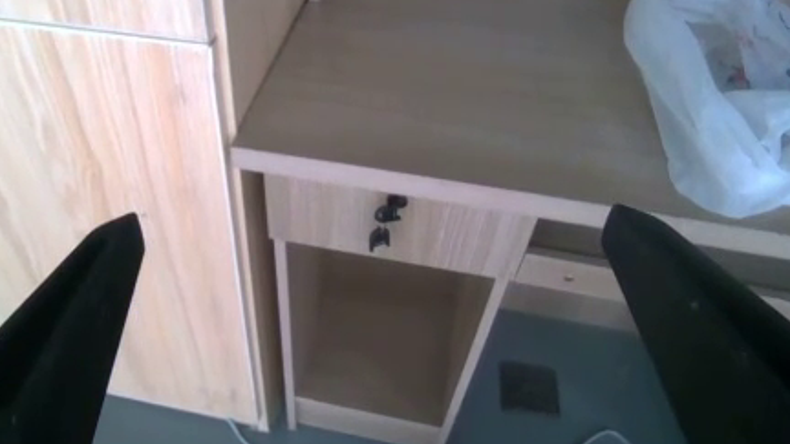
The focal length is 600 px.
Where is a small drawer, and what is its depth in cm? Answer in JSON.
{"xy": [447, 236], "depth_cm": 66.4}
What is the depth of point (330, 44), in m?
0.746
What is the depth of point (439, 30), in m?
0.774
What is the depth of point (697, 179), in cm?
56.9
